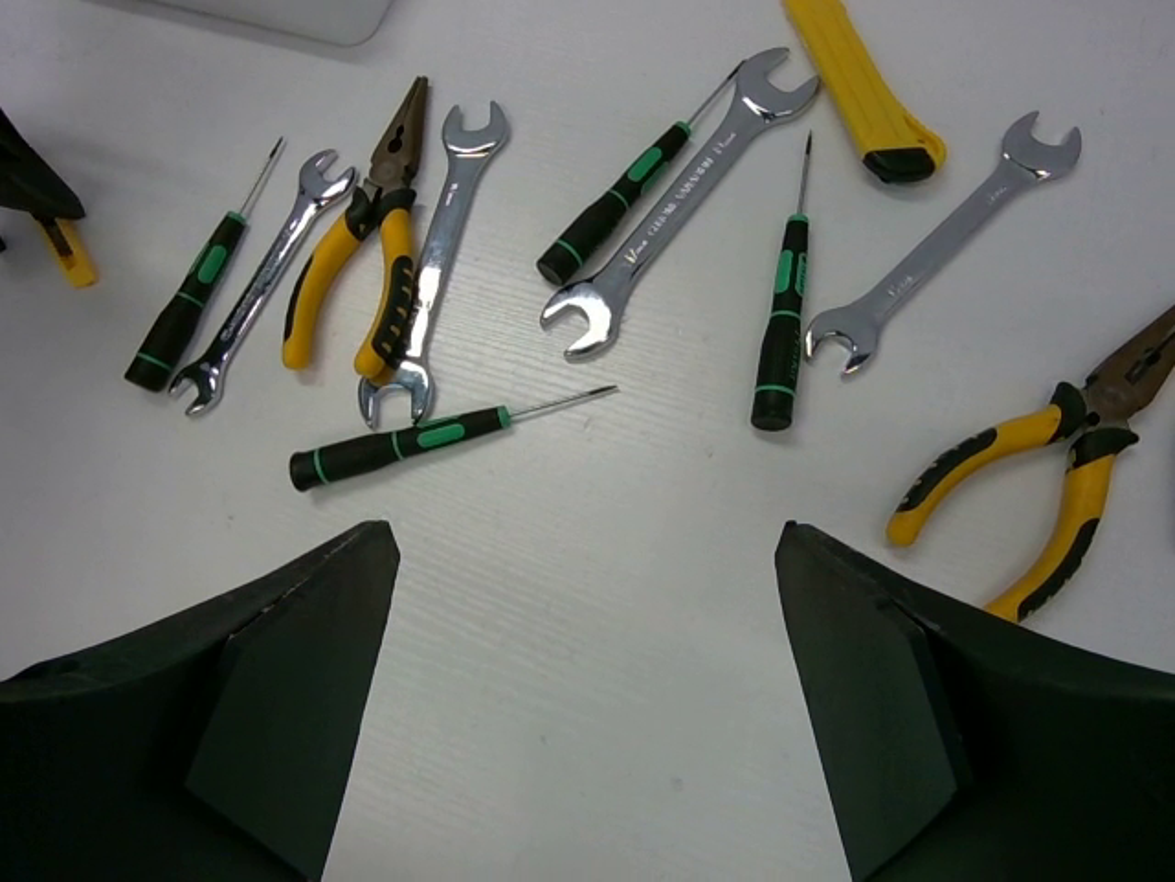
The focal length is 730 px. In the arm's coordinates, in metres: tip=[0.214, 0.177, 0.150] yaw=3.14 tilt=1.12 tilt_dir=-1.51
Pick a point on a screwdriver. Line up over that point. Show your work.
Screwdriver: pixel (395, 454)
Going straight down, the gripper lands at: (638, 584)
Offset right in the image: about -0.102 m
Offset up in the image: about 0.056 m
Image right, in the arm's axes = (cos(yaw), sin(yaw)) = (cos(3.14), sin(3.14)) = (-1.000, 0.002)
Image up, in the arm's axes = (-sin(yaw), cos(yaw)) = (-0.002, -1.000)
Move = offset right * image right + offset up * image up = -0.102 * (-1.000, 0.002) + 0.056 * (-0.002, -1.000) = (0.102, -0.056) m
Target = tip + move = (0.214, 0.177) + (0.102, -0.056) = (0.316, 0.121) m
Length of the move = sqrt(0.102^2 + (-0.056)^2) = 0.116 m
Lined up to begin with (within 0.02 m)? 0.116 >= 0.02, so no
